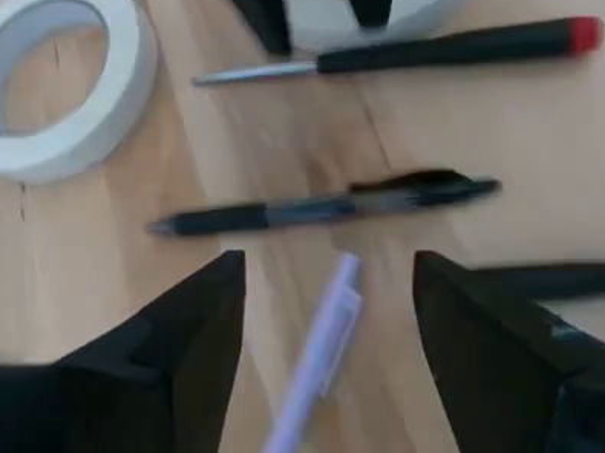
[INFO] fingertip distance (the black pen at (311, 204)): 89 mm.
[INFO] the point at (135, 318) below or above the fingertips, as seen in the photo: Below.
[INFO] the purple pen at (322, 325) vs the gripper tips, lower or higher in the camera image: Lower.
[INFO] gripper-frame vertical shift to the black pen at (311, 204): Down by 22 mm.
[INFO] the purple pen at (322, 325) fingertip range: 79 mm.
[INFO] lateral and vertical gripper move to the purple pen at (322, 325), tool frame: Right by 3 mm, down by 57 mm.
